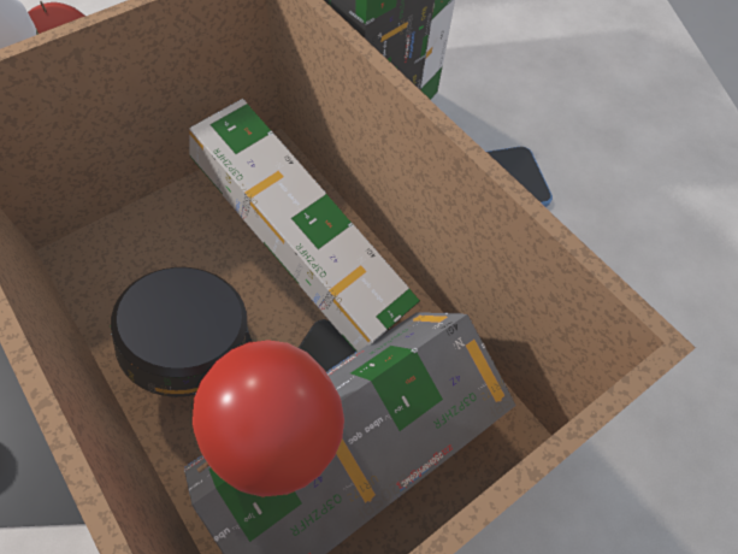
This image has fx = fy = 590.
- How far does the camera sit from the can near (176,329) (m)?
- 0.367 m.
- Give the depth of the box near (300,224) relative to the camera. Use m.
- 0.416 m.
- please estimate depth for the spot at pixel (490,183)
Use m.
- 0.326 m.
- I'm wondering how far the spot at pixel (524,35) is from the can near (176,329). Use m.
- 0.501 m.
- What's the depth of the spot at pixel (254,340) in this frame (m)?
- 0.449 m.
